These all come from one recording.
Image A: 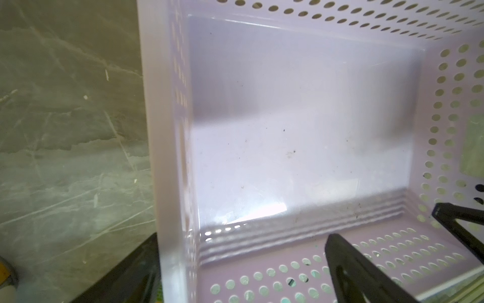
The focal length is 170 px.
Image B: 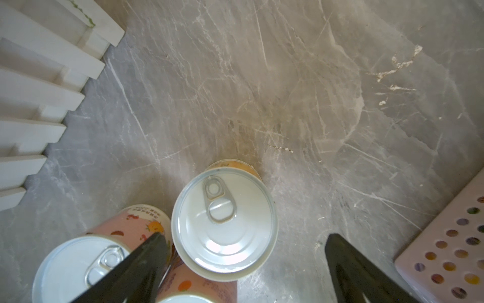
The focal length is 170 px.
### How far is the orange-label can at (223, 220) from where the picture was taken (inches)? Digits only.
5

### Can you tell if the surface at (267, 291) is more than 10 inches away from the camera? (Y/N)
N

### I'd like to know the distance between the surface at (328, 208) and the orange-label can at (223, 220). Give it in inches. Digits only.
5

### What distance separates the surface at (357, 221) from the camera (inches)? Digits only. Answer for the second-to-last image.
9

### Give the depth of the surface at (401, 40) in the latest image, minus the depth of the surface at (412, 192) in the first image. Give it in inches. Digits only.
-2

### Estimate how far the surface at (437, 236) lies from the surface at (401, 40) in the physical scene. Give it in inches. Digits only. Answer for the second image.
8

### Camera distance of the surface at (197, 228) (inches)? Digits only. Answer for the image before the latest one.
7

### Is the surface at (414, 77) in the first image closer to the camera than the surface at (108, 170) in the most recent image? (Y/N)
N

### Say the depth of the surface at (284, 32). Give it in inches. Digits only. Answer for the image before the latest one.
7

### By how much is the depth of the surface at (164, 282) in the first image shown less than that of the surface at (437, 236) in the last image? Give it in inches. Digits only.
4

